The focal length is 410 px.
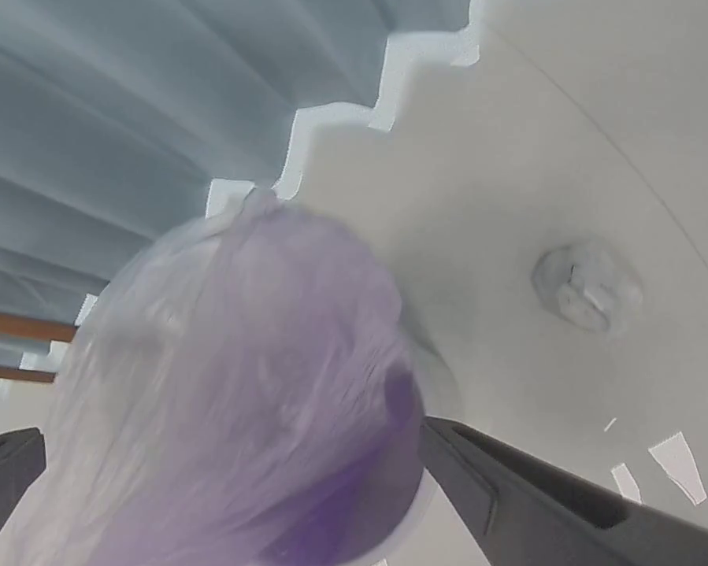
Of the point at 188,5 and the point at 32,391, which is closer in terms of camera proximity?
the point at 188,5

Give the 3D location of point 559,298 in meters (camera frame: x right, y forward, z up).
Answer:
(0.216, 0.426, -0.019)

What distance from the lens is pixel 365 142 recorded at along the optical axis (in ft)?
1.991

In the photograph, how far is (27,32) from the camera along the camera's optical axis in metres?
0.295

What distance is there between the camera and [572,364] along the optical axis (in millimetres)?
439

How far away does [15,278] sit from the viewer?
599 millimetres

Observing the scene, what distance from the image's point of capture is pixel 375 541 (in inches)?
10.32

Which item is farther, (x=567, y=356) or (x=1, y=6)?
(x=567, y=356)

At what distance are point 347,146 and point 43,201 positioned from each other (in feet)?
1.652

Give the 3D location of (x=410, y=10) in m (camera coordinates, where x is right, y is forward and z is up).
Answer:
(0.102, 0.528, 0.386)

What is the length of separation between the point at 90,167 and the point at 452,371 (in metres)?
0.551

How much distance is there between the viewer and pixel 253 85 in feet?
1.770

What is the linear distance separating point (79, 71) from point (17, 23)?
0.328 ft

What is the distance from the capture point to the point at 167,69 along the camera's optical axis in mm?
412

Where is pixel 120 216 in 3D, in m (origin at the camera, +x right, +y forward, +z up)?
(-0.347, 0.536, 0.097)

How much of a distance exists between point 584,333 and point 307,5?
473 millimetres

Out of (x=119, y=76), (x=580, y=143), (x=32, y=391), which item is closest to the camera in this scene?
(x=119, y=76)

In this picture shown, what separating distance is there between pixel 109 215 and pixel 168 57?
25.3 centimetres

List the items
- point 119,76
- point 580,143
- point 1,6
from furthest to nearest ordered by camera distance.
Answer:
point 580,143
point 119,76
point 1,6

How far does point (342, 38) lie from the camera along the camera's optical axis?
47.0 centimetres

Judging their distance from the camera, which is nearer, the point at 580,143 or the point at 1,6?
the point at 1,6

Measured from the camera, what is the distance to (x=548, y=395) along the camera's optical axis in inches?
17.47

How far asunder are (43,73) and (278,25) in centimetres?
31.6
